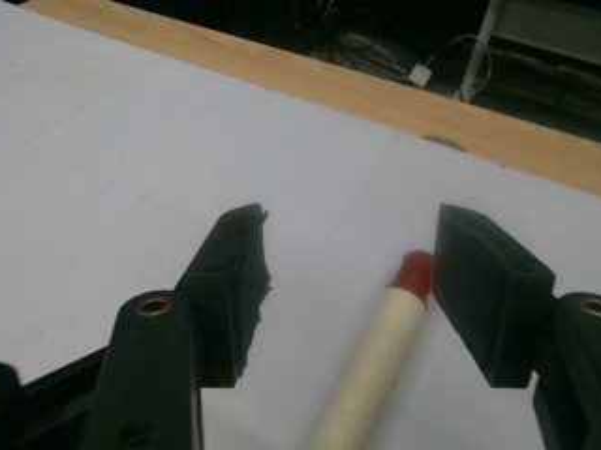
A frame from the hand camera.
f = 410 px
Prompt: Is the distance from the camera to the spot at pixel (402, 194) smaller than the distance from the camera to the spot at pixel (138, 79)?
Response: Yes

Prompt: From the camera, how far is the spot at pixel (254, 177)?
Response: 284 millimeters

Prompt: distance camera the spot at pixel (179, 34)
Response: 462 millimeters

Prompt: Using depth, how far is the spot at pixel (179, 34) from the spot at pixel (124, 137)?
Response: 210 millimeters

Prompt: ok so the spot at pixel (184, 368) and the spot at pixel (79, 164), which one is further away from the camera in this shot
Response: The spot at pixel (79, 164)

